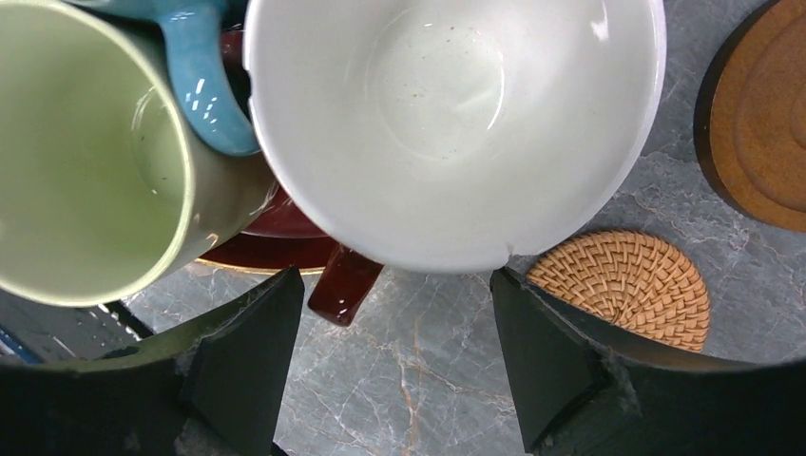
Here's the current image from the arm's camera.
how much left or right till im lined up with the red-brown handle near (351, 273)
My estimate is 14 millimeters to the left.
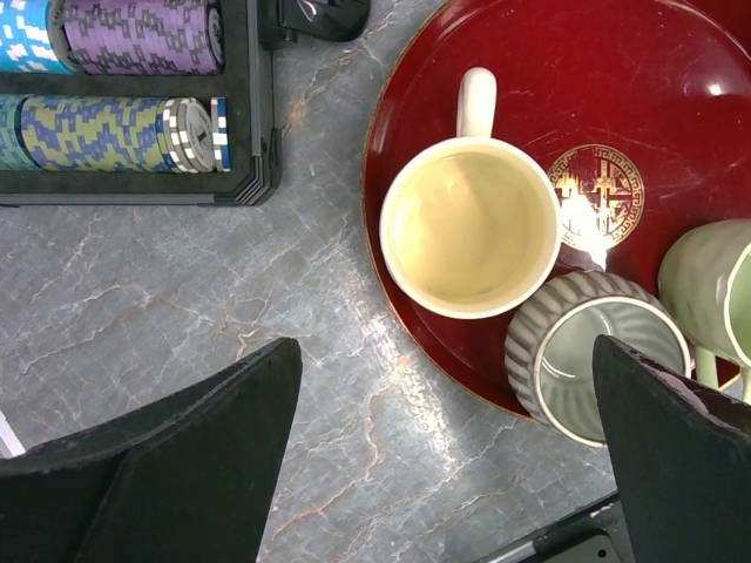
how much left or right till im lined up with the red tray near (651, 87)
My estimate is 137 millimeters to the right.
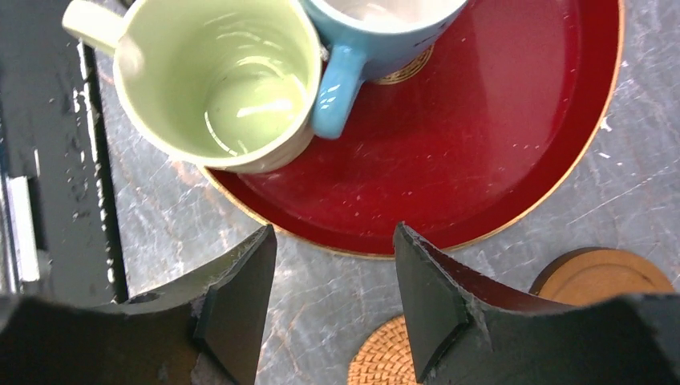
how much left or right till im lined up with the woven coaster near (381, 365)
My estimate is 31 millimeters to the right.
